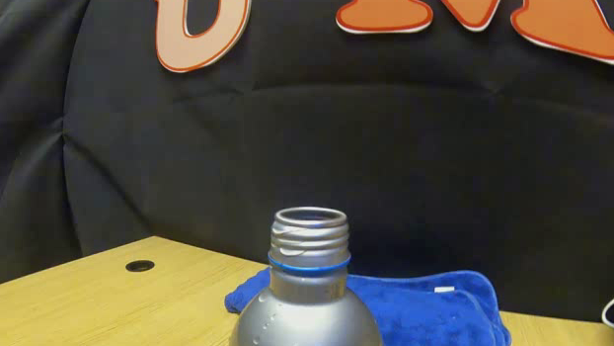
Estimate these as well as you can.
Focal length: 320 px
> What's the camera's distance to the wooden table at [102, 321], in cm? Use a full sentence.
As far as I can tell, the wooden table at [102, 321] is 29.4 cm from the camera.
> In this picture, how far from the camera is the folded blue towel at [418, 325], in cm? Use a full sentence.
The estimated depth of the folded blue towel at [418, 325] from the camera is 29.1 cm.
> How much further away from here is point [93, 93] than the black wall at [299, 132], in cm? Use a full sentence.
Point [93, 93] is farther from the camera than the black wall at [299, 132] by 22.3 cm.
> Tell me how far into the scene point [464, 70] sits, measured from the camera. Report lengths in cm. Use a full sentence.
In camera coordinates, point [464, 70] has a depth of 29.6 cm.
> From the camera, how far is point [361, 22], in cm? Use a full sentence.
The distance from the camera to point [361, 22] is 33.7 cm.
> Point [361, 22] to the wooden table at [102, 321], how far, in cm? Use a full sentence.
The 3D distance between point [361, 22] and the wooden table at [102, 321] comes to 51.6 cm.
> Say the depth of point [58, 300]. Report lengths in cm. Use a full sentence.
Seen from the camera, point [58, 300] lies at a depth of 33.0 cm.
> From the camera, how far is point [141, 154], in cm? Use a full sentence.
Along the camera's viewing axis, point [141, 154] is 58.8 cm out.
